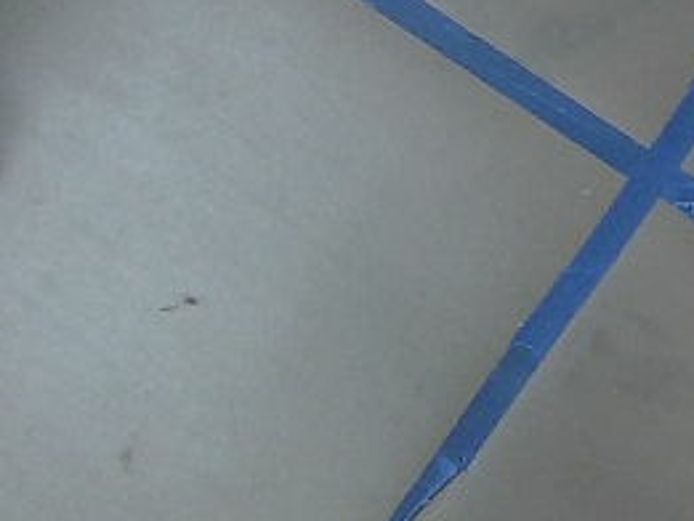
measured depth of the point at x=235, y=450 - 14.9 inches
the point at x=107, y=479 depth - 15.4 inches
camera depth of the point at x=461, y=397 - 14.2 inches
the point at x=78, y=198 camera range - 15.6 inches
